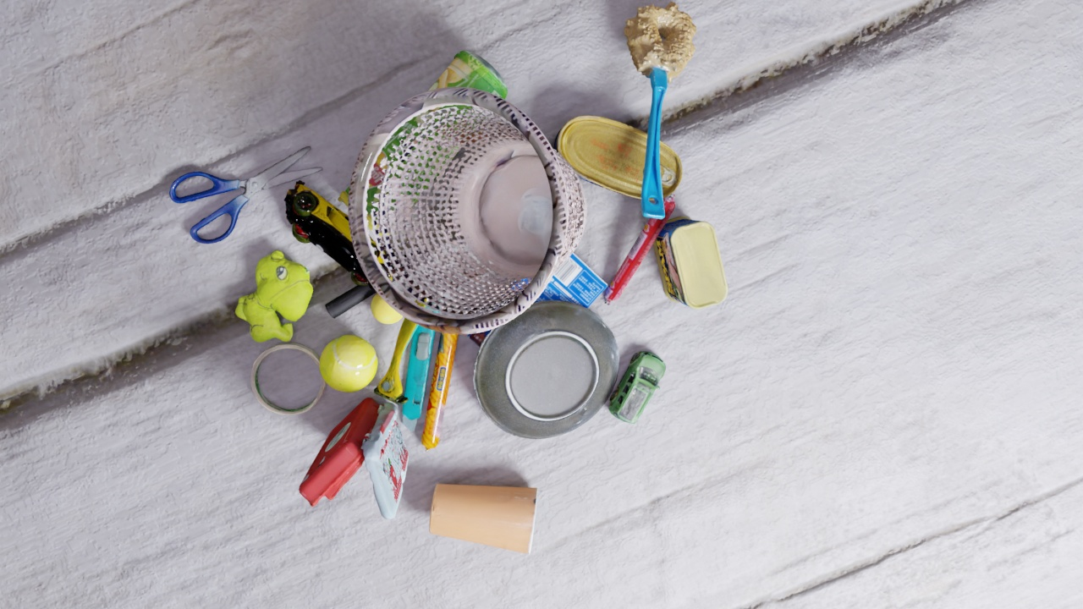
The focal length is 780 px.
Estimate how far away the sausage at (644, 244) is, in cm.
90.3
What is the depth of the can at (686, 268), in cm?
89.7
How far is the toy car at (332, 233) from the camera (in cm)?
86.4
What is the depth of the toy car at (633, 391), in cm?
94.0
